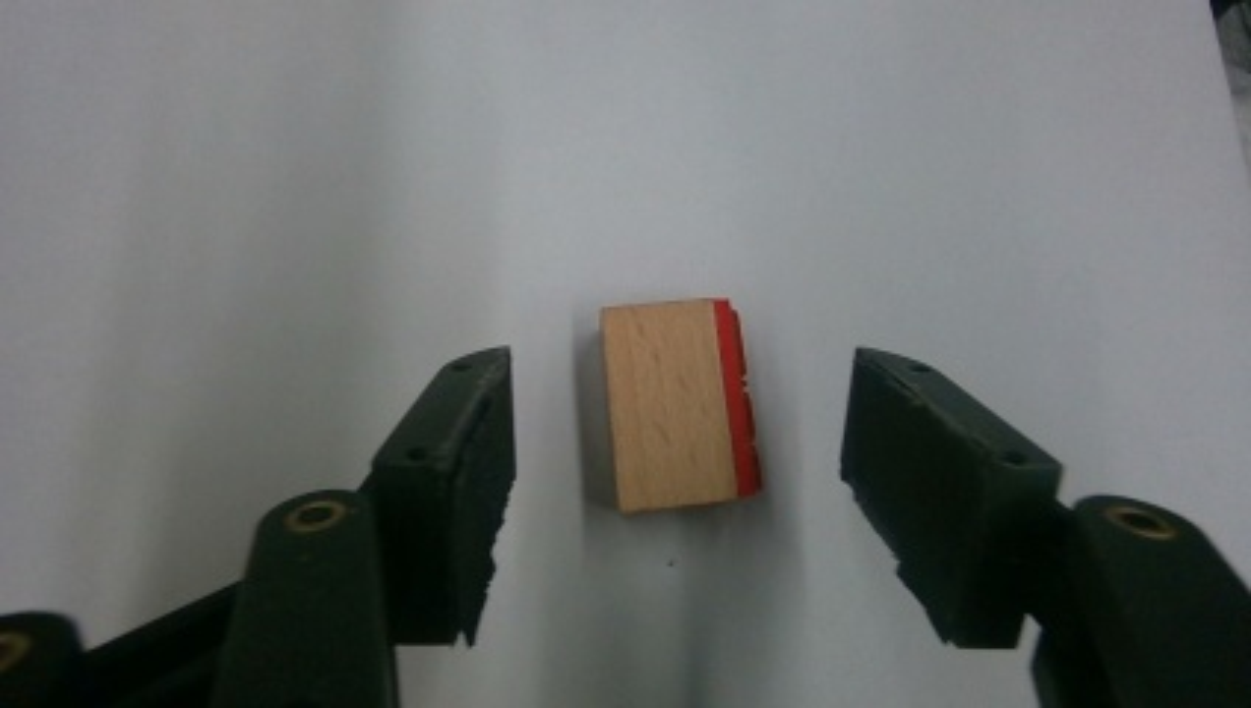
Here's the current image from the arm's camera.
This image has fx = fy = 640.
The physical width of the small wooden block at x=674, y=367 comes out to 1 inch.
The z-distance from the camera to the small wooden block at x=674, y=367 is 4 inches.
